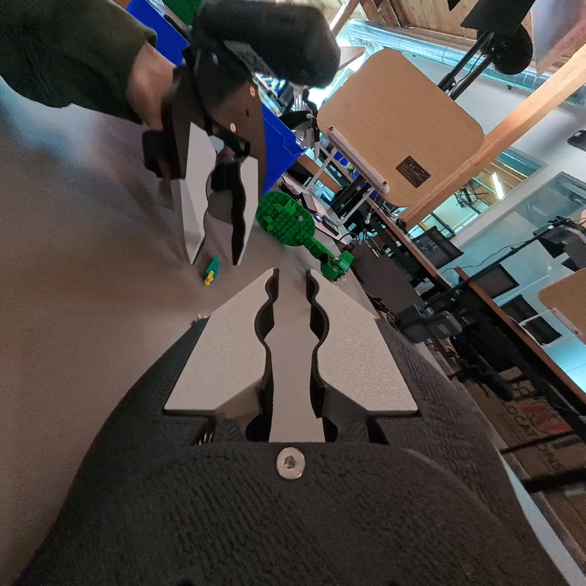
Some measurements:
farther from camera (the spot at pixel x=477, y=187 vs the spot at pixel x=99, y=318): spot at pixel x=477, y=187
farther from camera (the spot at pixel x=518, y=363 vs the spot at pixel x=31, y=254): spot at pixel x=518, y=363
farther from camera (the spot at pixel x=9, y=398 vs the spot at pixel x=560, y=443): spot at pixel x=560, y=443
the spot at pixel x=531, y=437 camera distance (feet): 8.9
estimated 3D distance, the spot at pixel x=31, y=254 to the spot at pixel x=518, y=363 (feet): 5.8
